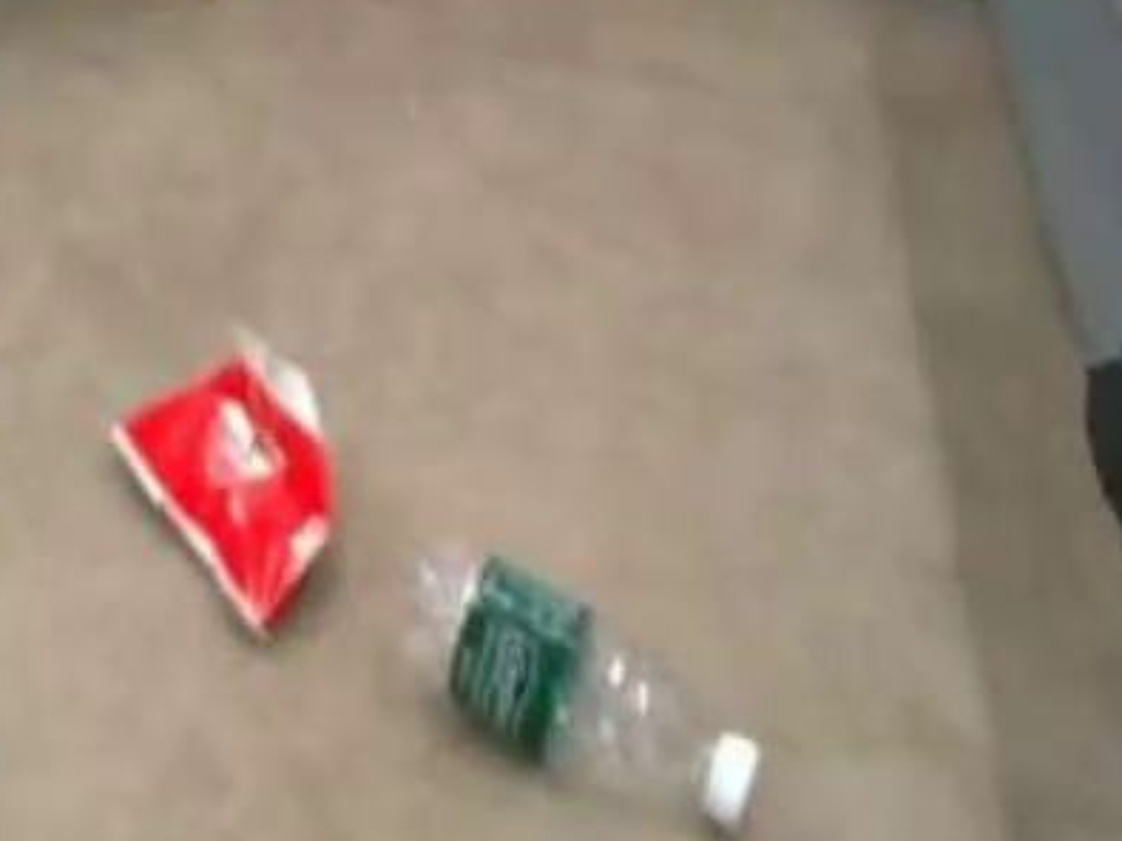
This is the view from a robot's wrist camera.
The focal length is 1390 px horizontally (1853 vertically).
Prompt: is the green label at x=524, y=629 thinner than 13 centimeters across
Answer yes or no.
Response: yes

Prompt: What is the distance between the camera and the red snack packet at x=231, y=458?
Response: around 77.4 centimeters

